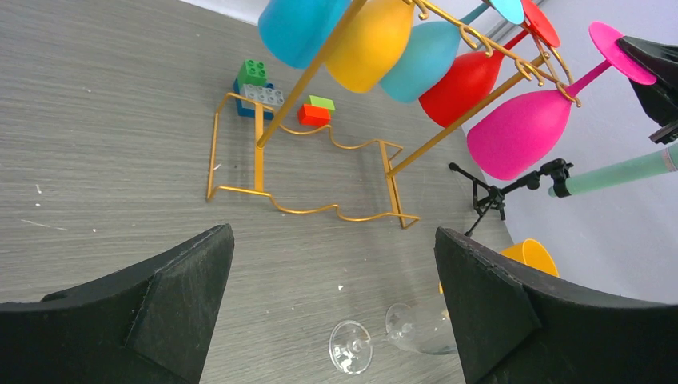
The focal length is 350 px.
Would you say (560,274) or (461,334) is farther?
(560,274)

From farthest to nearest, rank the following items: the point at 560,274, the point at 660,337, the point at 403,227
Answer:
the point at 560,274, the point at 403,227, the point at 660,337

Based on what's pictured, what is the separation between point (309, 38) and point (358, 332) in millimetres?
379

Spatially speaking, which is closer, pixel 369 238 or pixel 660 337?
pixel 660 337

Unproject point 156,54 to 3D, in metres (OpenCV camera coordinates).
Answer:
(-0.272, -0.206, 0.509)

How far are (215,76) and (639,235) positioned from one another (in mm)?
831

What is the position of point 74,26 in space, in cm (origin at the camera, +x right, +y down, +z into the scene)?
(-35.5, -22.3, 45.8)

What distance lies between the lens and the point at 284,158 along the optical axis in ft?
1.80

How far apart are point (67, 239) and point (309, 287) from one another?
278mm

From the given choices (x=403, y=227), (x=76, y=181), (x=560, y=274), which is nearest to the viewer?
(x=76, y=181)

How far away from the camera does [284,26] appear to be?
344mm

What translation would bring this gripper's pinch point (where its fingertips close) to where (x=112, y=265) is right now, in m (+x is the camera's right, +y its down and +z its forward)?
(-0.234, 0.057, 0.208)

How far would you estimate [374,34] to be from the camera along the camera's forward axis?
0.38 m

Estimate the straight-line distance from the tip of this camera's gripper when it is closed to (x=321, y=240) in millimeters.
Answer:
371

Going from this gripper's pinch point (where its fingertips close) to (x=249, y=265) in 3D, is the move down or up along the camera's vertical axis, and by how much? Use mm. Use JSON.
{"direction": "down", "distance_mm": 73}

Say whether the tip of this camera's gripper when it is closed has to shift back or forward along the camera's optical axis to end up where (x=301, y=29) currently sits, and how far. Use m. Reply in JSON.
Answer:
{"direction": "forward", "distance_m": 0.195}

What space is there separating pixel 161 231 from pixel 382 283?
12.71 inches

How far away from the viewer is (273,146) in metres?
0.55

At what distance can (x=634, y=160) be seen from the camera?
0.53 m

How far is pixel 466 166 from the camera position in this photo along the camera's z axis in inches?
33.57

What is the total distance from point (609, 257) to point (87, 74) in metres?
0.95

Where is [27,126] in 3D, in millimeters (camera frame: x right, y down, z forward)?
(-341, -73, 374)

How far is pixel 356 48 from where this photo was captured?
15.17 inches

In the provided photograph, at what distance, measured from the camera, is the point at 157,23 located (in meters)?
0.54

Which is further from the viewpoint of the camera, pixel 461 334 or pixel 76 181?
pixel 76 181

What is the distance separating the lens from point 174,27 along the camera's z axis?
552 mm

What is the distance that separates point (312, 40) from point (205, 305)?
31.0 centimetres
